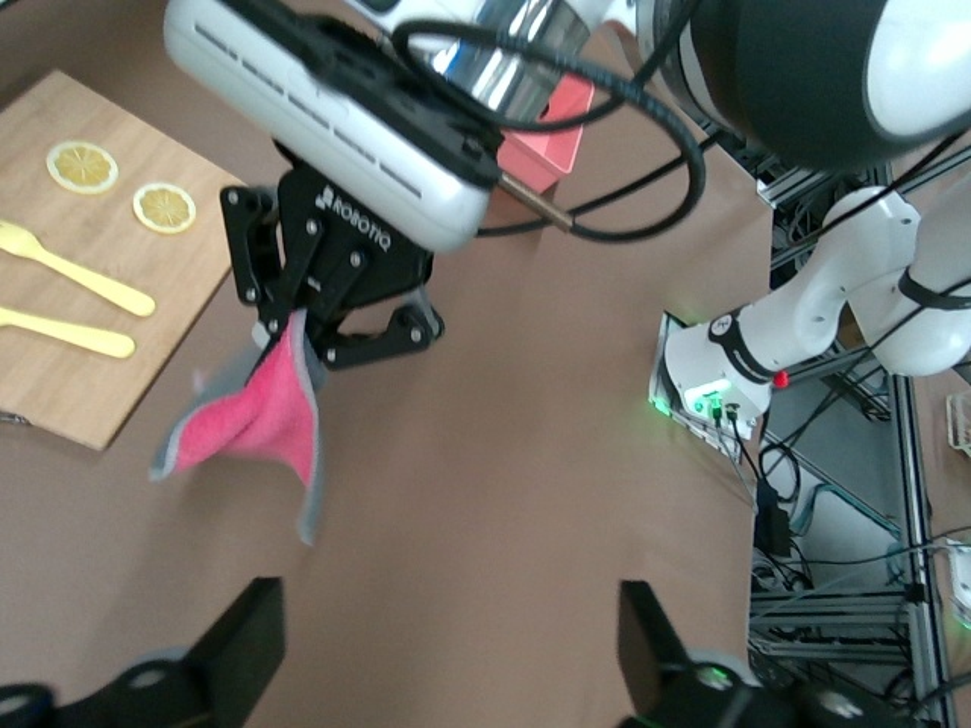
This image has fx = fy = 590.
Input: Along the gripper's pointing direction, how far is the fingertip plane from the cloth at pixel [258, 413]? (Unit: centimetres)
Output: 16 cm
Input: In tool terms, how much left/right and up/down until the tool tip points at the cloth? (Unit: centimetres)
Output: left: 12 cm; up: 2 cm
